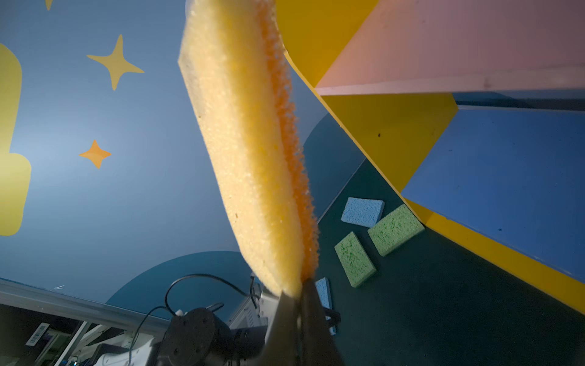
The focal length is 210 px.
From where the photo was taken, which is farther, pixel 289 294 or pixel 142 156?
pixel 142 156

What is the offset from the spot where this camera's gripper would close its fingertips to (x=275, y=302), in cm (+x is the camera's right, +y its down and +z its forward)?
(-1.1, 3.0, 3.8)

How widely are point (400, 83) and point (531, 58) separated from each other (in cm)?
7.1

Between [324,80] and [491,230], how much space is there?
29.5 centimetres

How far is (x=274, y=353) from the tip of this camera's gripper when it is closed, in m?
0.038

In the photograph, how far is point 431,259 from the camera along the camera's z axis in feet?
1.422

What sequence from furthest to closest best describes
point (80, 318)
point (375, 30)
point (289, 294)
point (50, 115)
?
point (80, 318)
point (50, 115)
point (375, 30)
point (289, 294)

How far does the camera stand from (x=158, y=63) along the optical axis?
19.57 inches

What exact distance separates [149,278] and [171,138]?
42.9 centimetres

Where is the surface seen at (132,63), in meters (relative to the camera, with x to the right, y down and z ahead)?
(-0.379, -0.230, 0.481)

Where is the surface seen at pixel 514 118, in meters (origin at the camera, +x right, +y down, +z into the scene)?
(0.356, -0.076, 0.331)

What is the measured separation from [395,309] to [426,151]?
1.026 ft

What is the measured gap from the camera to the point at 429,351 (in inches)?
14.34

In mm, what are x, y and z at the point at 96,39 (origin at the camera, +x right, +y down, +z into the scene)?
(-433, -265, 449)

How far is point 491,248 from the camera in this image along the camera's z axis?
1.211ft

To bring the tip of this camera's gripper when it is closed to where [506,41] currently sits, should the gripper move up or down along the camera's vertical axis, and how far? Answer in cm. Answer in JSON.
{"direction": "up", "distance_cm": 11.7}

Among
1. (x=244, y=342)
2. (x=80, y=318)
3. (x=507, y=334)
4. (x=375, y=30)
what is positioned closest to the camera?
(x=375, y=30)

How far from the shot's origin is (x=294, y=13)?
0.234 metres

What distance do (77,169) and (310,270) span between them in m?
0.686

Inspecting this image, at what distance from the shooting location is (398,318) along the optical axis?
421 millimetres

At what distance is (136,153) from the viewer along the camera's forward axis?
1.761 feet

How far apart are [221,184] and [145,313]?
832 millimetres

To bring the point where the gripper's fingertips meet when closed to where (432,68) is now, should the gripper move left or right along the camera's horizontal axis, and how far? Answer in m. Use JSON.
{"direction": "right", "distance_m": 0.098}

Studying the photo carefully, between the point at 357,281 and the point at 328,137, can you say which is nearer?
the point at 357,281

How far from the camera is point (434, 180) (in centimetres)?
37.1

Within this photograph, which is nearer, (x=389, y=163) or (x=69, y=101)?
(x=389, y=163)

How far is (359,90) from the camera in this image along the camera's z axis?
20.6 cm
